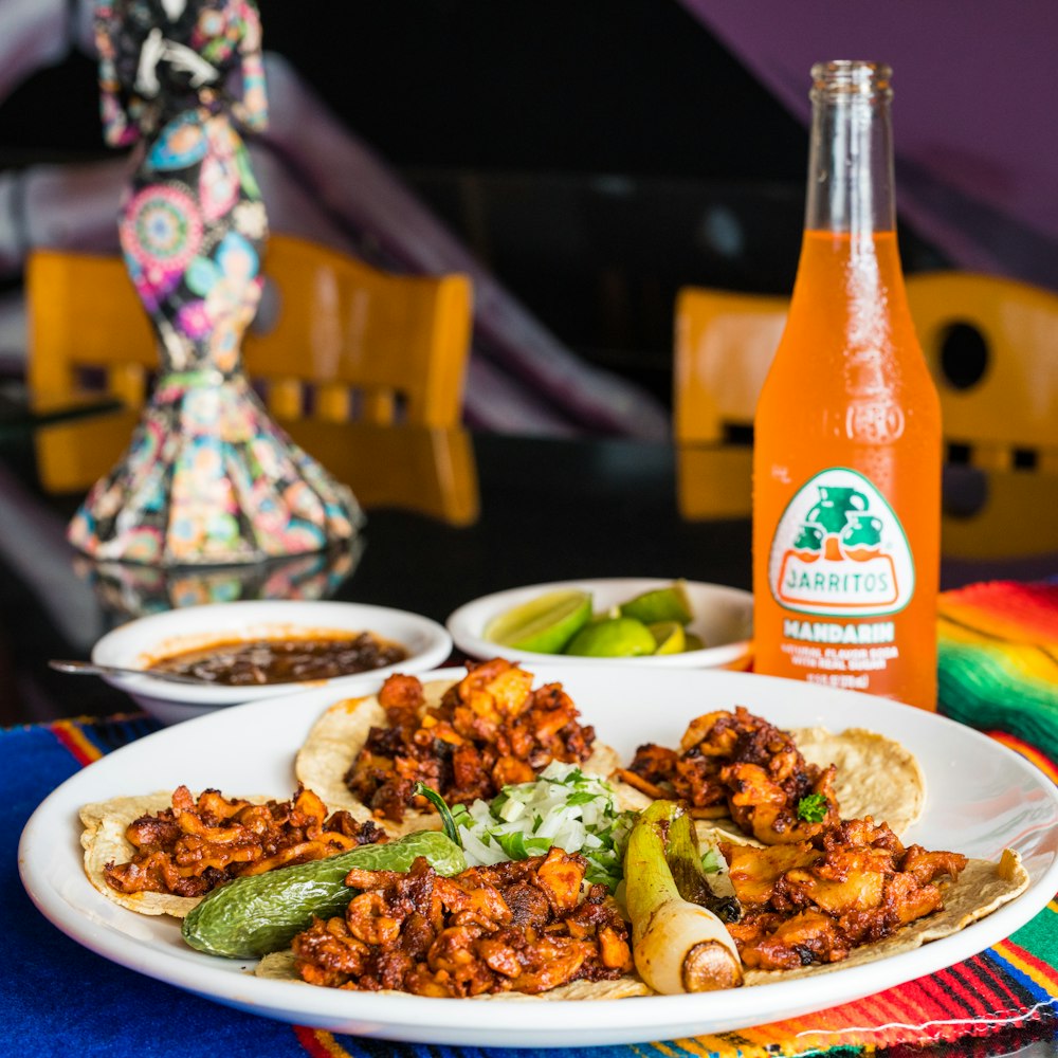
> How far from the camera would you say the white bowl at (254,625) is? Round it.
Close to 0.88 m.
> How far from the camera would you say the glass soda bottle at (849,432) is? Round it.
Close to 0.77 m.
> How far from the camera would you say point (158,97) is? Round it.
Close to 1.00 m.
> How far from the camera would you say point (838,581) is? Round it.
Close to 0.74 m.
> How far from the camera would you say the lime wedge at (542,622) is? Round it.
Close to 0.84 m.
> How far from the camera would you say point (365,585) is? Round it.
Close to 1.00 m.
